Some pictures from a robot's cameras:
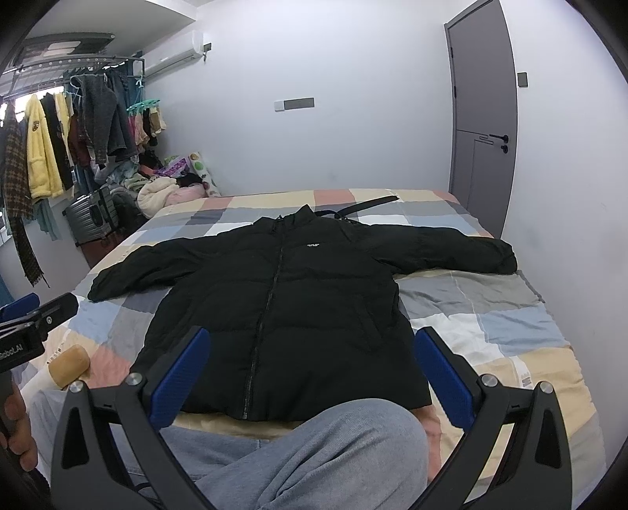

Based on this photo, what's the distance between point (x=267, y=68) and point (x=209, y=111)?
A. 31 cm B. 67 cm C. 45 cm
B
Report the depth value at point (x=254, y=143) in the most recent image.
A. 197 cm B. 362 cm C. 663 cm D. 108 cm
A
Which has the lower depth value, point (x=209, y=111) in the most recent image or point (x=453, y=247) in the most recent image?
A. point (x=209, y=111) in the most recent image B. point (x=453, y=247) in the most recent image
B
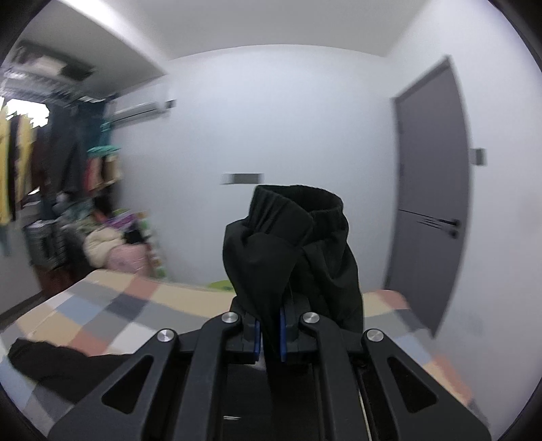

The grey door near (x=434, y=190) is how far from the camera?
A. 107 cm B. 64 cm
A
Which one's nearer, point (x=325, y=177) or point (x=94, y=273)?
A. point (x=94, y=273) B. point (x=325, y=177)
A
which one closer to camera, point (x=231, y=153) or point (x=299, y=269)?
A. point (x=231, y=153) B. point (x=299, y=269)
B
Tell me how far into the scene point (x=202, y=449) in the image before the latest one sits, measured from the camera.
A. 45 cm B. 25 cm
B
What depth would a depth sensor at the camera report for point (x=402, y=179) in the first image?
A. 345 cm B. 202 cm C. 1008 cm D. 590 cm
B
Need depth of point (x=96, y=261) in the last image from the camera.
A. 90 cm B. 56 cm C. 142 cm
C
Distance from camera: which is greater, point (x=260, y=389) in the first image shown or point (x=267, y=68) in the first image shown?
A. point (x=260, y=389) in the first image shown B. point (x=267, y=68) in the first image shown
B
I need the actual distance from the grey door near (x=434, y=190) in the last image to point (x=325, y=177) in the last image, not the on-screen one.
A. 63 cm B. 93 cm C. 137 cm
B
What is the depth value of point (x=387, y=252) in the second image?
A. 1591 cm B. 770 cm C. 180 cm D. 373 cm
C
